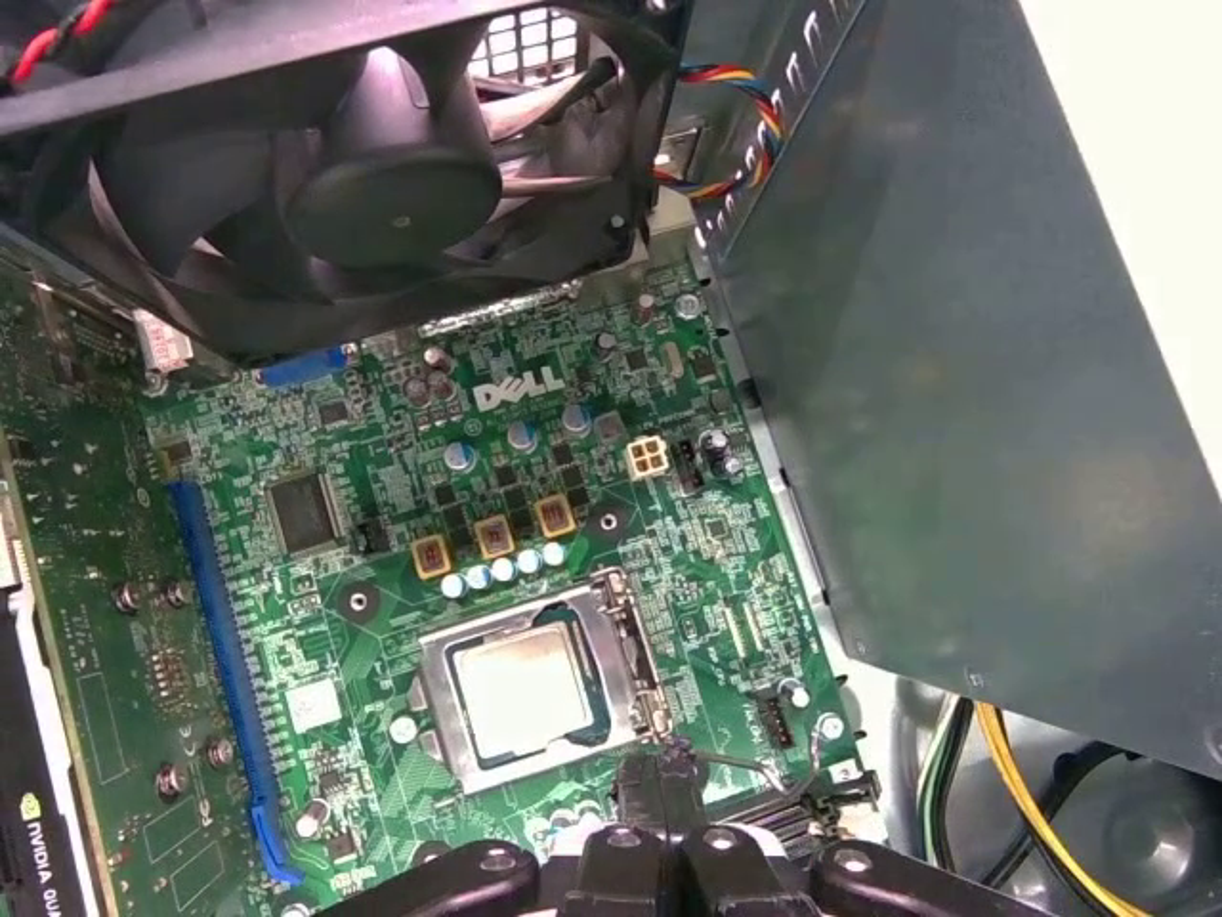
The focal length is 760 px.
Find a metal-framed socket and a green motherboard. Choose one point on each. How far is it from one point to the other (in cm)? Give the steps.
Metal-framed socket: pixel (625, 660), depth ≈ 21.4 cm
Green motherboard: pixel (384, 575), depth ≈ 21.7 cm
Offset in the image plane ≈ 7.3 cm
Depth offset = 21.7 − 21.4 = 0.3 cm
Straight-line distance = √(offset in the image plane² + depth offset²) = √(7.3² + 0.3²) = 7.3 cm
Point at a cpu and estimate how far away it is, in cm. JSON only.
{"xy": [520, 684], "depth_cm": 21.0}
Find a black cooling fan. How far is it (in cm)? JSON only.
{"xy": [365, 155], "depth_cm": 11.4}
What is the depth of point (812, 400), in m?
0.20
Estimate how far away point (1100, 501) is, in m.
0.11
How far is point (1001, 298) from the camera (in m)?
0.12
